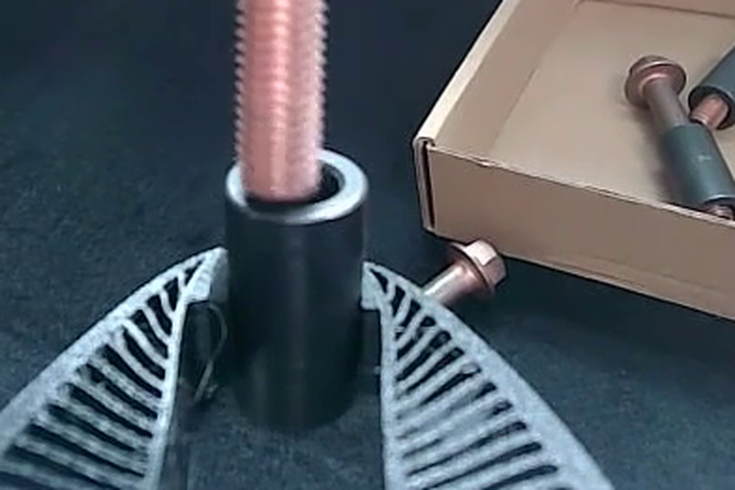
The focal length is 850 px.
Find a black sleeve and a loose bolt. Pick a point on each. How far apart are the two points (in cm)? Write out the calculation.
Black sleeve: at (295, 327), depth: about 11.7 cm
Loose bolt: at (460, 267), depth: about 25.0 cm
Difference in the image plane: about 4.8 cm
Depth difference = 25.0 - 11.7 = 13.3 cm
Straight-line distance = sqrt(difference in the image plane^2 + depth difference^2) = sqrt(4.8^2 + 13.3^2) = 14.1 cm
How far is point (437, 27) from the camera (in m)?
0.369
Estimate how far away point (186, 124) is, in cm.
34.4
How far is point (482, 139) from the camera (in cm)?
29.2
